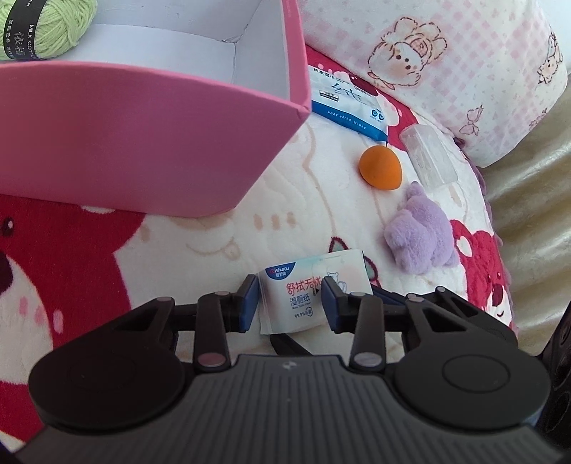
the point at (x=480, y=258) observed depth = 0.318 m.
depth to the point at (x=193, y=314) = 0.091 m.
sensor-to-point at (x=483, y=80) distance = 0.318 m.
the point at (x=493, y=142)-the point at (x=352, y=106) closer to camera = The point at (x=352, y=106).
depth order the point at (x=178, y=40) vs the point at (x=415, y=106) - farther = The point at (x=415, y=106).
line length the point at (x=352, y=106) to the point at (x=178, y=40) = 0.192 m.
